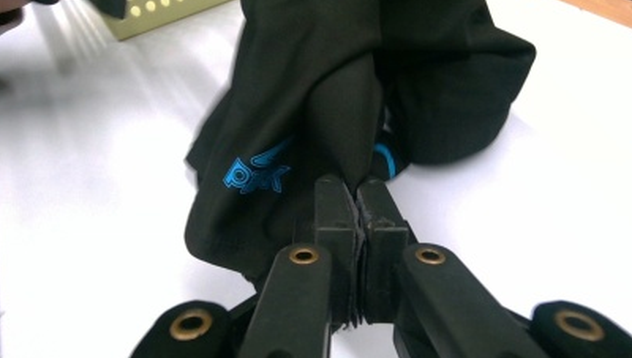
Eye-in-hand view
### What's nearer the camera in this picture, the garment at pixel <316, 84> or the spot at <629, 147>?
The garment at pixel <316, 84> is nearer.

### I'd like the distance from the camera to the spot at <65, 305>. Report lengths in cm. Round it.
It's 18 centimeters away.

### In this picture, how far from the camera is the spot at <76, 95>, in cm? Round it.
Close to 29 centimeters.

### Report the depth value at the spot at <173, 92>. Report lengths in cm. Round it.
29 centimeters.

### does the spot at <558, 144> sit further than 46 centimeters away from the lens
Nope.

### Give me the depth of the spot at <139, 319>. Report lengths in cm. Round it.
Approximately 18 centimeters.

